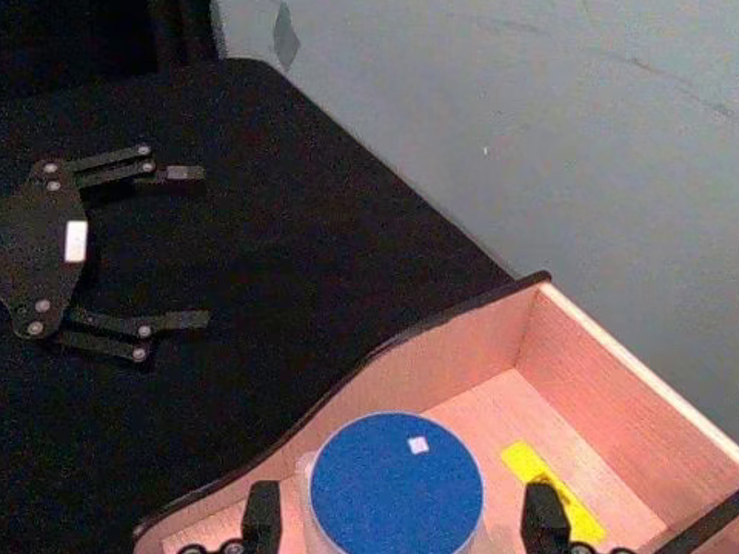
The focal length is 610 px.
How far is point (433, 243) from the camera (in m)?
0.491
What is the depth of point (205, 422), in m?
0.359
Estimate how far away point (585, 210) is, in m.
0.381
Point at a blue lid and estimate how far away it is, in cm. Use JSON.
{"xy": [396, 494], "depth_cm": 17.0}
